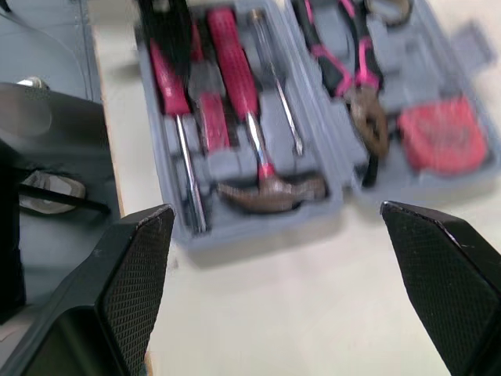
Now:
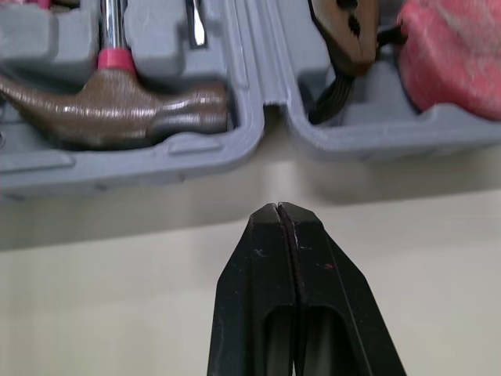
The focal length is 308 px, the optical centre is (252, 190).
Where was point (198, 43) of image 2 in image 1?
[300, 154]
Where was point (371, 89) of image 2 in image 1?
[388, 164]
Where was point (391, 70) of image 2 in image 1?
[397, 151]
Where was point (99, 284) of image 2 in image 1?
[279, 275]
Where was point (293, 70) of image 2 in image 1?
[351, 164]
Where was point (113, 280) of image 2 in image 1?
[285, 272]
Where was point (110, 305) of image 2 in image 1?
[286, 283]
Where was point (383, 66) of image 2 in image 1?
[393, 149]
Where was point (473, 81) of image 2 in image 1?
[437, 158]
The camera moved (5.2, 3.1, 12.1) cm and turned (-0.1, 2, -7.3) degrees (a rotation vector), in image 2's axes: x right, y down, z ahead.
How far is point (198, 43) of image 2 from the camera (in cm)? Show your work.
Match in image 1: (300, 154)
Lens distortion: small
With the camera's turn undone = (300, 154) rotated by (0.1, -2, 7.3) degrees = (293, 159)
Parallax in y = 159 − 43 = 116 px
Pixels from centre = 159 − 190 = -31 px
Depth = (focal length × move down − pixels from centre × move ahead) / parallax = (308 × 3.1 − (-31) × 12.1) / 116 = (954.8 − (-375.1)) / 116 = 1329.9 / 116 = 11.5 cm
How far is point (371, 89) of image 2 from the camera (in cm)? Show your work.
Match in image 1: (388, 164)
Lens distortion: small
With the camera's turn undone = (388, 164) rotated by (0.1, -2, 7.3) degrees = (378, 180)
Parallax in y = 180 − 89 = 91 px
Pixels from centre = 180 − 190 = -10 px
Depth = (focal length × move down − pixels from centre × move ahead) / parallax = (308 × 3.1 − (-10) × 12.1) / 91 = (954.8 − (-121)) / 91 = 1075.8 / 91 = 11.8 cm
